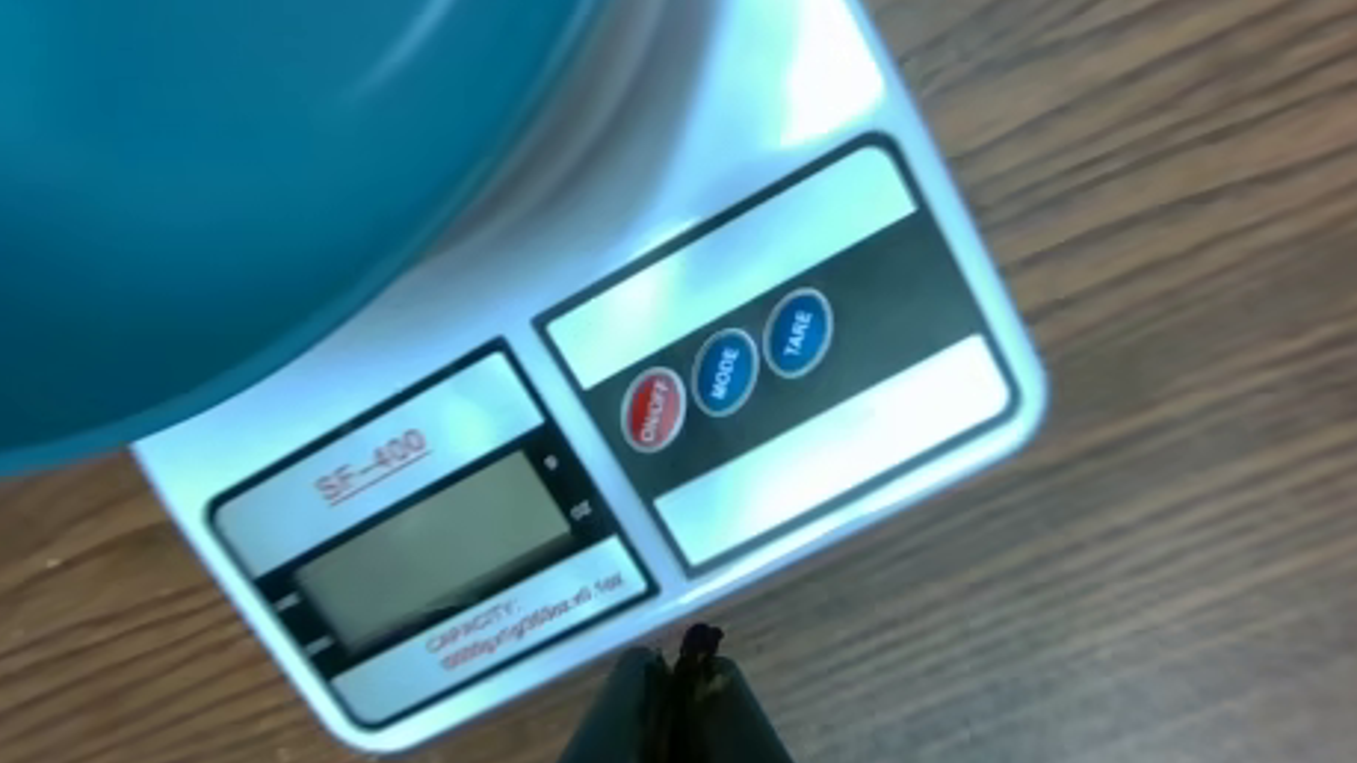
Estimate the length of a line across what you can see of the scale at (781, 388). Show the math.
Real span: about 15.0 cm
Edge pixels: (164, 496), (911, 107)
Span in the image = sqrt((911 - 164)^2 + (496 - 107)^2) = 842 px
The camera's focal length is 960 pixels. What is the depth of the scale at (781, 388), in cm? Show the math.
Distance from the camera = focal length * real span / span in the image = 960 * 15.0 / 842 = 17.1 cm
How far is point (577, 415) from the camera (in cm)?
16.9
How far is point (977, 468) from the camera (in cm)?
17.1
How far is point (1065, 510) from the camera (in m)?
0.18
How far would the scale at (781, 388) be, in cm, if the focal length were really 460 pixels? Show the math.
Distance from the camera = focal length * real span / span in the image = 460 * 15.0 / 842 = 8.2 cm
